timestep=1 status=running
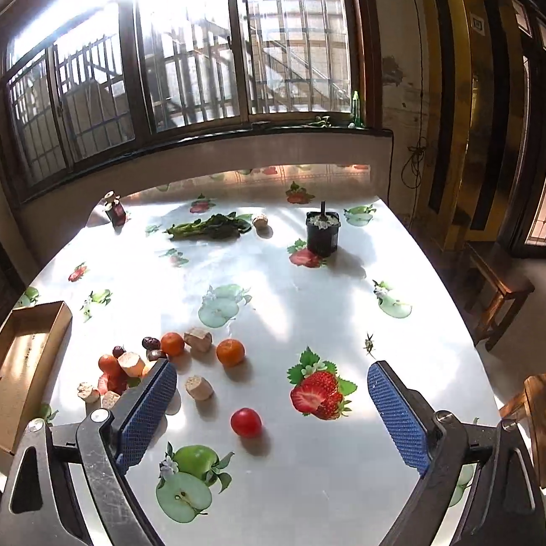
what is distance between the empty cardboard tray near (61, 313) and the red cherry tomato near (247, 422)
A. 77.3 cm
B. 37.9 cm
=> B
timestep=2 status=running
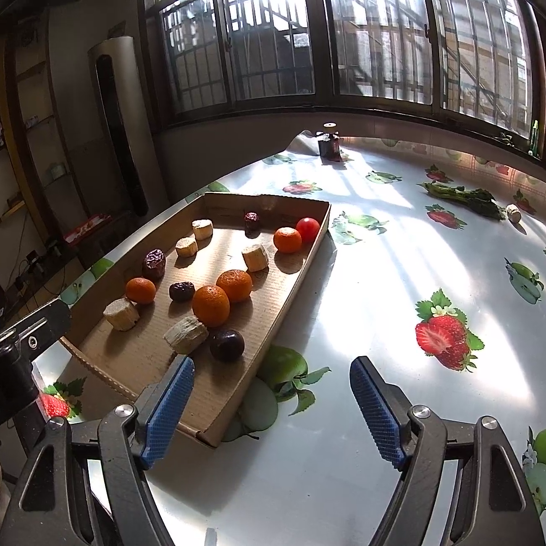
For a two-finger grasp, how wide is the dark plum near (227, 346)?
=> 2.7 cm.
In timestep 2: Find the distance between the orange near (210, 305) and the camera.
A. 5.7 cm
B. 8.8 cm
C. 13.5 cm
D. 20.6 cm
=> D
